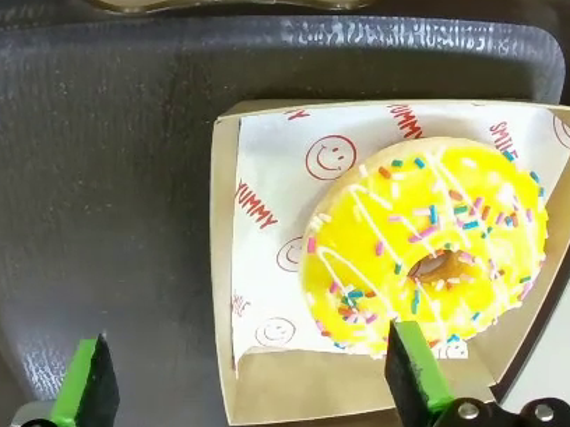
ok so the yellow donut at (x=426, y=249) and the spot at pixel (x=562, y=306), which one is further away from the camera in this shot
The spot at pixel (x=562, y=306).
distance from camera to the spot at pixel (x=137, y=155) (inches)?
Approximately 6.7 in.
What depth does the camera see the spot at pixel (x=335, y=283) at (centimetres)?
Approximately 17.2 cm.
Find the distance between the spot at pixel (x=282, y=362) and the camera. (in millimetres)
Approximately 223 mm.
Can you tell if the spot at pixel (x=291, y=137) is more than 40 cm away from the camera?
No.
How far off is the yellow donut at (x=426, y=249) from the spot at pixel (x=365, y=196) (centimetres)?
Approximately 3.0 cm.
